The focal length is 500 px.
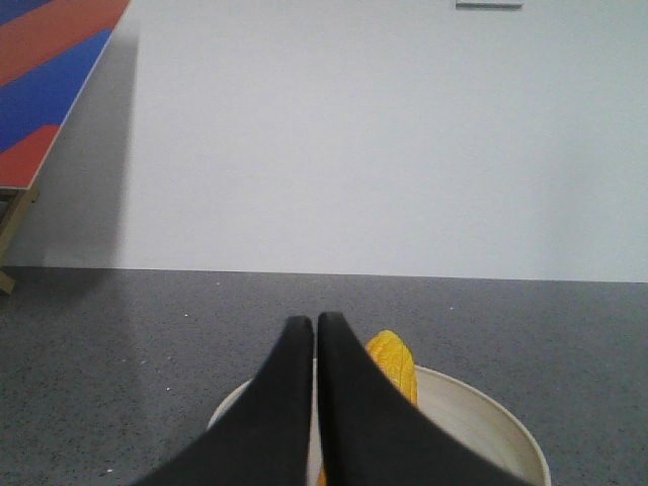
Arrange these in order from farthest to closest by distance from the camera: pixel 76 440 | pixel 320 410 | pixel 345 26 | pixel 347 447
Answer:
pixel 345 26
pixel 76 440
pixel 320 410
pixel 347 447

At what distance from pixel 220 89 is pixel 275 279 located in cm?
25.8

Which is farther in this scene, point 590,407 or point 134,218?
point 134,218

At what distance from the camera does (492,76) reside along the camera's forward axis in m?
0.65

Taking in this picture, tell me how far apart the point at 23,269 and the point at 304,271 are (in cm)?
37.1

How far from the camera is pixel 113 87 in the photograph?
2.091 ft

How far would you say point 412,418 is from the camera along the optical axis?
0.230 ft

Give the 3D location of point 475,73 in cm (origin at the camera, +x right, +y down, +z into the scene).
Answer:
(21.1, -19.1, 64.4)

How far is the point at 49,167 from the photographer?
2.173ft

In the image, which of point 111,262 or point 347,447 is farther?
point 111,262

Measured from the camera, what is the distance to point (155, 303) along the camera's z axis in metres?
0.57

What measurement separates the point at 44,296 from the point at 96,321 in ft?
0.34

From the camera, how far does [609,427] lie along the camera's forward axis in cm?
38.1

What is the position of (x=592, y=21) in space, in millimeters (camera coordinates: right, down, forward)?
(354, -252, 630)

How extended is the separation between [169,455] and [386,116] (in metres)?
0.48

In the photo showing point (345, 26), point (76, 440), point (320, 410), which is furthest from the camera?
point (345, 26)

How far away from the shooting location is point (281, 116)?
660 millimetres

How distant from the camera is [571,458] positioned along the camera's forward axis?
343 millimetres

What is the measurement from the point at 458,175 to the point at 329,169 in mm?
174

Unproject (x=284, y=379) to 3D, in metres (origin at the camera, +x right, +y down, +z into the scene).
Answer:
(-0.004, 0.026, 0.084)

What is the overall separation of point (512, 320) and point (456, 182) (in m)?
0.20

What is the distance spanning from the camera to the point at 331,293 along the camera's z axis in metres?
0.60
